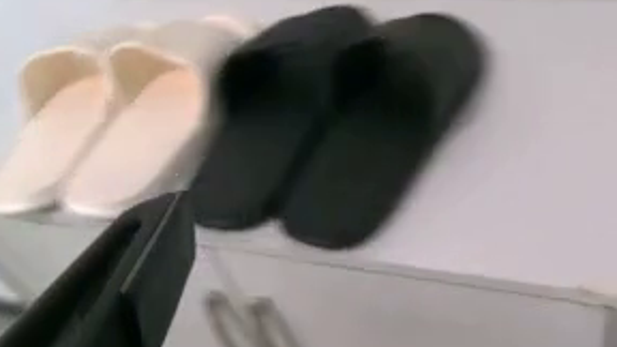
depth order the surface at (290, 22) vs the surface at (271, 219) - farther: the surface at (290, 22)
the surface at (187, 170) z-depth: 19.3 inches
deeper of the surface at (360, 11) and the surface at (219, 238): the surface at (360, 11)
